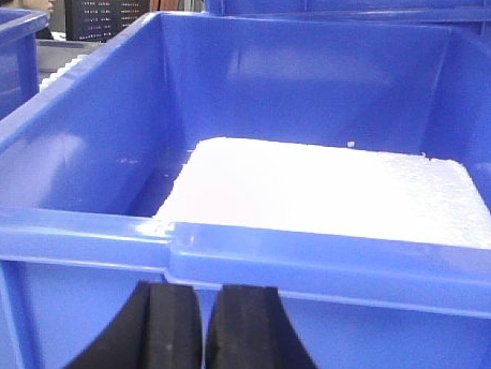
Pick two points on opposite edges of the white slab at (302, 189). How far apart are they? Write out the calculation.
Physical span: about 24.5 cm
Edge pixels: (174, 182), (484, 201)
Span in pixels = sqrt((484 - 174)^2 + (201 - 182)^2) = 311 px
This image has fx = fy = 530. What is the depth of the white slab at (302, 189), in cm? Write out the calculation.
Depth = focal length * physical span / span in pixels = 530 * 24.5 / 311 = 41.8 cm
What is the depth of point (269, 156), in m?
0.493
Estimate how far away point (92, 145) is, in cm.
39.5
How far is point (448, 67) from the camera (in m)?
0.574
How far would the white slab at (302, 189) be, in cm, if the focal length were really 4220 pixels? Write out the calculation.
Depth = focal length * physical span / span in pixels = 4220 * 24.5 / 311 = 332.4 cm
